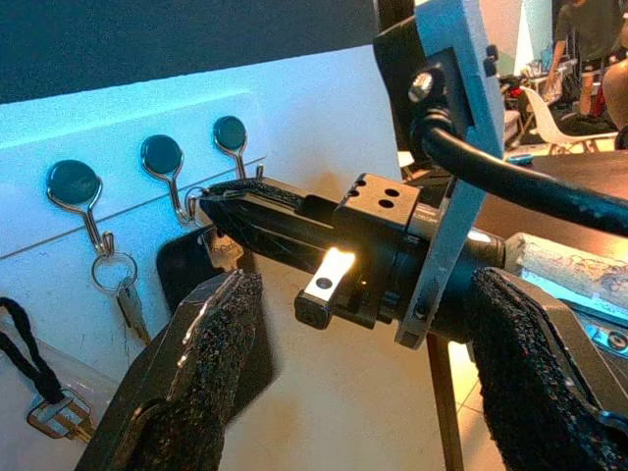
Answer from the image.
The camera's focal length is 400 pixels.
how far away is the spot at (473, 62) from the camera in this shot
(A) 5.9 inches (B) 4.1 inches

B

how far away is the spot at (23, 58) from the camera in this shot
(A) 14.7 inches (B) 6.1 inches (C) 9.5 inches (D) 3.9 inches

B

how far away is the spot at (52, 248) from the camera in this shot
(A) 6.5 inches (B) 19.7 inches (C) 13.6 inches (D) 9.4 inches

A

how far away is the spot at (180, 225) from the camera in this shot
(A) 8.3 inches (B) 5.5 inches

A

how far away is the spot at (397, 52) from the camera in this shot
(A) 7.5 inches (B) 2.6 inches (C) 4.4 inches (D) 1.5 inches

C

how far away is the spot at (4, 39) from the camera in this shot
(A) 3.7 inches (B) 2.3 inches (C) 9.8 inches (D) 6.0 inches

D

